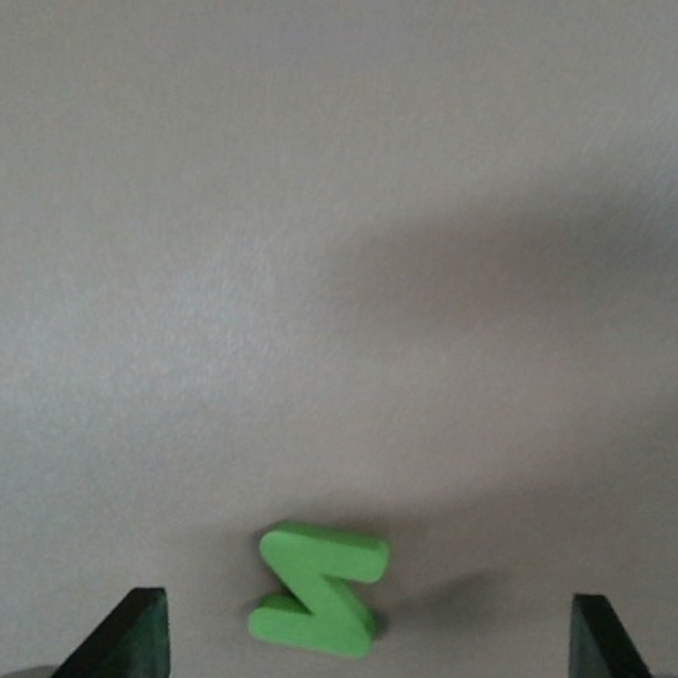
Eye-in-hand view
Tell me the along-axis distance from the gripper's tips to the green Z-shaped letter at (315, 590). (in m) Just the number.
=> 0.008
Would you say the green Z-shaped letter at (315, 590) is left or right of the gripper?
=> left
